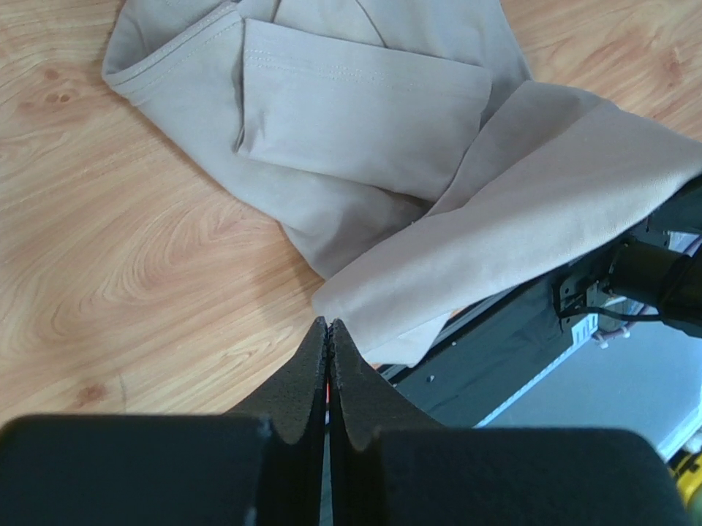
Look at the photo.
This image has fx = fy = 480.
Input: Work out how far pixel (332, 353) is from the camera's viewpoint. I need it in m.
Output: About 0.111 metres.
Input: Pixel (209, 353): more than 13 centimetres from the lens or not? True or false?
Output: True.
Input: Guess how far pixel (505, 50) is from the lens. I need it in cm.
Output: About 35.7 centimetres.
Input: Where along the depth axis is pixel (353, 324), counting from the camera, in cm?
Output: About 28.1 centimetres.
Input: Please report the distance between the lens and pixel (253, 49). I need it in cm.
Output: About 26.0 centimetres.
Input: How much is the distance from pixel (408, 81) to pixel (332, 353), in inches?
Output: About 9.9 inches.
